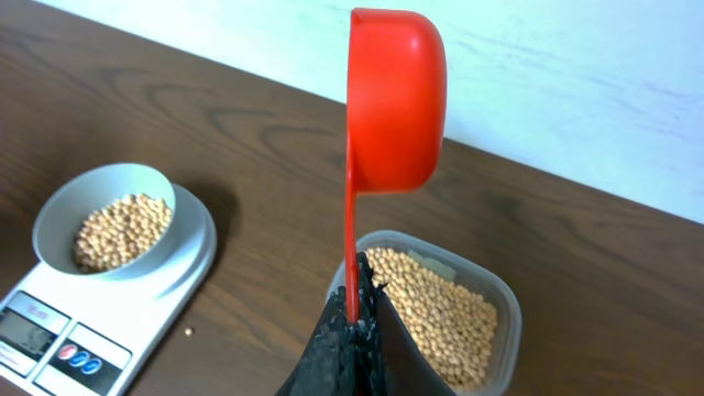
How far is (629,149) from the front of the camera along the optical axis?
42.1 cm

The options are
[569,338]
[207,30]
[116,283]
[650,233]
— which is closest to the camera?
[116,283]

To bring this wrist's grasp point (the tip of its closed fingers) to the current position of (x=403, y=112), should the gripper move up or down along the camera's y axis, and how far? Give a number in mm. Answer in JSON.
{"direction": "up", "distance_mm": 58}

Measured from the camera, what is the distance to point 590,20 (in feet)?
1.111

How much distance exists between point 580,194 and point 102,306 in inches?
22.63

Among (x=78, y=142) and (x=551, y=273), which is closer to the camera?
(x=551, y=273)

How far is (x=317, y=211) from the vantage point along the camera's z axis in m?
0.434

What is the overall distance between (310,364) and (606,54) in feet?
1.412

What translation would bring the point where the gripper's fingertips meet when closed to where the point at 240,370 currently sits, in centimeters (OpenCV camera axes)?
(-10.1, 12.9, 23.9)

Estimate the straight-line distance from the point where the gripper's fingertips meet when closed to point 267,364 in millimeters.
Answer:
284

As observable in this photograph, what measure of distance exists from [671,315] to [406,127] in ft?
1.557

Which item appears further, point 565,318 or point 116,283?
point 565,318

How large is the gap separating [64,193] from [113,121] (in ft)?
0.669

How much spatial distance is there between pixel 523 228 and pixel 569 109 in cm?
14.9

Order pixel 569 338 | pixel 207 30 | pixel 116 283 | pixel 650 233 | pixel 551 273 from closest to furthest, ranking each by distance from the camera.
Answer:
pixel 116 283, pixel 569 338, pixel 551 273, pixel 650 233, pixel 207 30

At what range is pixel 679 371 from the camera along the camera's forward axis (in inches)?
14.22

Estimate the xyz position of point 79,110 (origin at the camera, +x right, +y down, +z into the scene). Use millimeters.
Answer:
(-388, -124, 510)

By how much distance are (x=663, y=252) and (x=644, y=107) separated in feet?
0.622

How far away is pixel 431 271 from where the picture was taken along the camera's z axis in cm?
34.5

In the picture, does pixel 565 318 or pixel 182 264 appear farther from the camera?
pixel 565 318

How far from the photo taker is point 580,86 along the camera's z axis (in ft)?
1.276

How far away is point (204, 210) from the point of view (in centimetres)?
39.0

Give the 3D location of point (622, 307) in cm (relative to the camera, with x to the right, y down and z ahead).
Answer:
(30.5, 12.4, 39.4)

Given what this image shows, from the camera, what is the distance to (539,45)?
374 mm

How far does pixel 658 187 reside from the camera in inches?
17.54

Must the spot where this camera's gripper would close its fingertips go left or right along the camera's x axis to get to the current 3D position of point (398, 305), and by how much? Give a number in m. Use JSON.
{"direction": "right", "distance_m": 0.046}

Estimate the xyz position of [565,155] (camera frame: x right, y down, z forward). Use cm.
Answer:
(28.4, -5.3, 46.3)
